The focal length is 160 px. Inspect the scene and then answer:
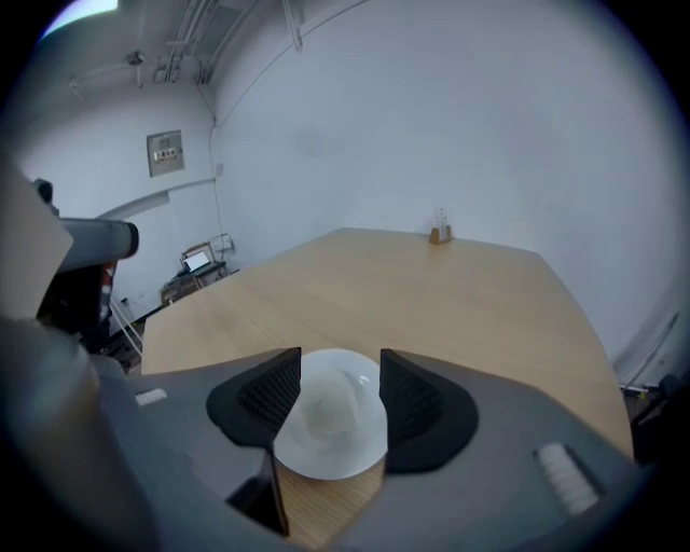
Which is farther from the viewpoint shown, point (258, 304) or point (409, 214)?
point (409, 214)

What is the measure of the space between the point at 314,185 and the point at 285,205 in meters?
0.317

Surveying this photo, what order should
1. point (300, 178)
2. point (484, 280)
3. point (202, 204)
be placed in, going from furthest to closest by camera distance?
point (202, 204), point (300, 178), point (484, 280)

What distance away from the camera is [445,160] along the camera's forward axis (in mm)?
499

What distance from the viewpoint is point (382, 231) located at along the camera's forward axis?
0.775 meters

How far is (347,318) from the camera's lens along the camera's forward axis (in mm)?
291

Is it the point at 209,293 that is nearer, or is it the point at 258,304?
the point at 258,304

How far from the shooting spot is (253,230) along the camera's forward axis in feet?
4.753

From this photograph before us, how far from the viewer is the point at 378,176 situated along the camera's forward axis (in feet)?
2.247

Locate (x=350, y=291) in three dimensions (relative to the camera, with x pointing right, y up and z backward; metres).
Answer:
(0.014, -0.042, -0.365)

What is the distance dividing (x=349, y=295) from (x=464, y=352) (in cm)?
23.6

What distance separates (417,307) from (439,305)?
0.045 metres

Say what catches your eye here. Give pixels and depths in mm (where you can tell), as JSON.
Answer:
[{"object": "bowl", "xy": [328, 423]}, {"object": "small bottle", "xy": [441, 233], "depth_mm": 559}]

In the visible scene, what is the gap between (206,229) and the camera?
1.649m

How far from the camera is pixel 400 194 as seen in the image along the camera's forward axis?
671mm

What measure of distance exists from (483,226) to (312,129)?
3.269 ft

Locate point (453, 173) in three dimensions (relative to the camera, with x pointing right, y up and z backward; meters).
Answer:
(0.422, 0.390, -0.507)

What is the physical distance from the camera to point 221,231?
5.878 feet
